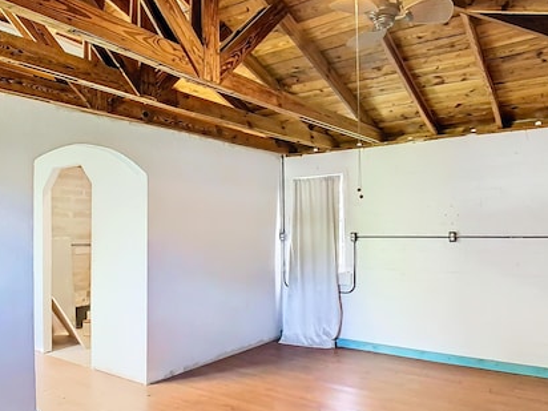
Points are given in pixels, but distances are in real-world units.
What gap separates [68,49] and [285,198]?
323cm

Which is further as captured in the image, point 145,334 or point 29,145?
point 145,334

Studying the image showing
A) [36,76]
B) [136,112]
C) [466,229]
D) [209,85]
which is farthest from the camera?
[466,229]

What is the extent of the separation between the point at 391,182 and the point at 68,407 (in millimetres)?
4247

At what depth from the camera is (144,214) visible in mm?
4414

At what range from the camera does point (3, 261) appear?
3.23m

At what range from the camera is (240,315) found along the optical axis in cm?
555

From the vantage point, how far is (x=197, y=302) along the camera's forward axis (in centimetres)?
493

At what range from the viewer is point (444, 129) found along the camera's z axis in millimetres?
5468

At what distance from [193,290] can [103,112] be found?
2.08 meters

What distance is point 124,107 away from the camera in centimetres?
407

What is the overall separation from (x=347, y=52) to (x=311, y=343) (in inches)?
141

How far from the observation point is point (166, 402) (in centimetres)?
385

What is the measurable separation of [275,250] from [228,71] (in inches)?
141

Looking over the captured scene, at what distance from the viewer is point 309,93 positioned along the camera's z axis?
5124 millimetres

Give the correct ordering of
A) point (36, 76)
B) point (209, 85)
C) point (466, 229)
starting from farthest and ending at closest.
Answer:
point (466, 229), point (36, 76), point (209, 85)

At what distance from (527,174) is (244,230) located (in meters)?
3.15

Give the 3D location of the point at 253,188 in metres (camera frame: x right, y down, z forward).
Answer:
(-0.27, -0.22, 5.87)

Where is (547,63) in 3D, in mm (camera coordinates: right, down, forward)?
(2398, -1246, 4249)

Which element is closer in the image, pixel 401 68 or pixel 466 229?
pixel 401 68

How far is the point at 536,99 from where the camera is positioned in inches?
187

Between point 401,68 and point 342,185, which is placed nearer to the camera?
point 401,68

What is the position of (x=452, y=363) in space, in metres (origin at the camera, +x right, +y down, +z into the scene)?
(2.00, 1.79, 5.17)
